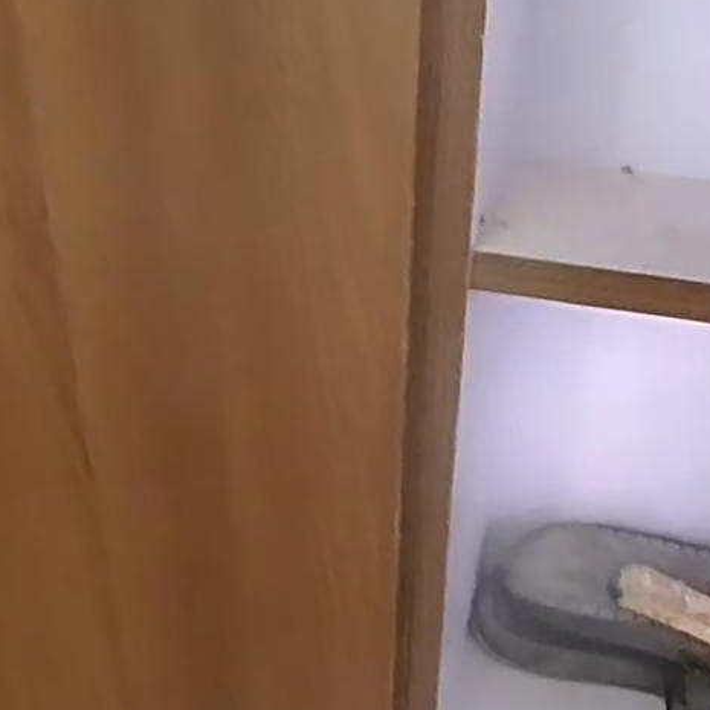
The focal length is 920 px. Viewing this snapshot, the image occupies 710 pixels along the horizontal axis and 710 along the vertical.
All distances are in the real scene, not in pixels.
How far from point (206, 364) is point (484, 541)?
333mm

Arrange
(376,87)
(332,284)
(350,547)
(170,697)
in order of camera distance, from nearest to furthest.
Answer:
(376,87), (332,284), (350,547), (170,697)

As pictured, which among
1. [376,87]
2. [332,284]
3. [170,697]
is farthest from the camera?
[170,697]

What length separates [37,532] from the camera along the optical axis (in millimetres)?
574

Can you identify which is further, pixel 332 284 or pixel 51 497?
pixel 51 497

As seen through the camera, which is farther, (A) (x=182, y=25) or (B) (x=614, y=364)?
(B) (x=614, y=364)

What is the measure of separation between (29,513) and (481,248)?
313 millimetres

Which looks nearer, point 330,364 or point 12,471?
point 330,364

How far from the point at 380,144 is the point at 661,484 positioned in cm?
41.0

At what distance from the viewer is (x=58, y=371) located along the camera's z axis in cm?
51.8

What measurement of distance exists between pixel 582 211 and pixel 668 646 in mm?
309

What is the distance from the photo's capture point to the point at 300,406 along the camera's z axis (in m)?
0.484

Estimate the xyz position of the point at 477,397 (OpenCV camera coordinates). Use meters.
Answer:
(0.093, 0.033, 0.689)

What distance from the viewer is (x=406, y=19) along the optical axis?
388mm

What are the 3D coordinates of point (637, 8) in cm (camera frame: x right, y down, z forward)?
(17.8, -21.5, 57.9)

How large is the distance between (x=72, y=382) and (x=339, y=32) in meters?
0.238

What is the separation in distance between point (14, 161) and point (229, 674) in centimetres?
32.0

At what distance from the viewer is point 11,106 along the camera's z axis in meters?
0.465

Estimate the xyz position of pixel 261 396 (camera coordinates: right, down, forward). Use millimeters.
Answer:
(-46, 23, 489)

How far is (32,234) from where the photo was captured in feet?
1.593

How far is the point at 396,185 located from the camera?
417 millimetres

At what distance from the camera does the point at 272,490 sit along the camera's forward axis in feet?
1.690

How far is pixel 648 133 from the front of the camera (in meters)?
0.601
